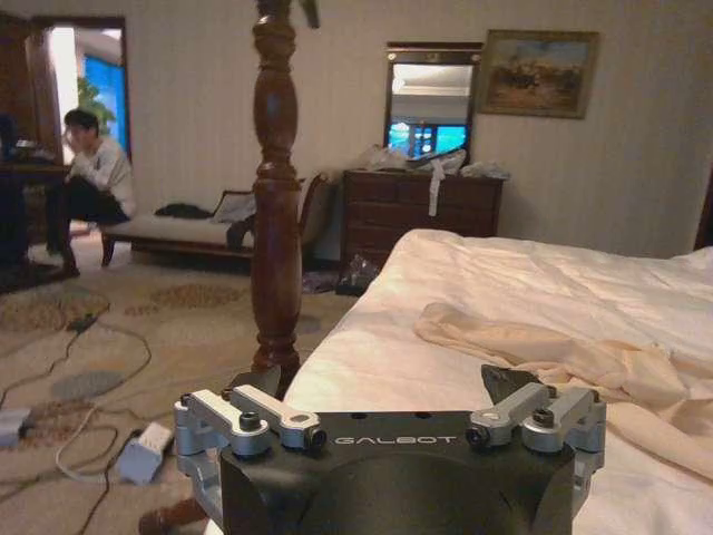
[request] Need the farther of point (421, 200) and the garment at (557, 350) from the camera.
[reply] point (421, 200)
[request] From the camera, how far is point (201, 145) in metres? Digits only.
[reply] 4.03
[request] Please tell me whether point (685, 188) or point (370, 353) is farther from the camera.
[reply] point (685, 188)
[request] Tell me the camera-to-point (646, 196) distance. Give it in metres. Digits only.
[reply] 3.48
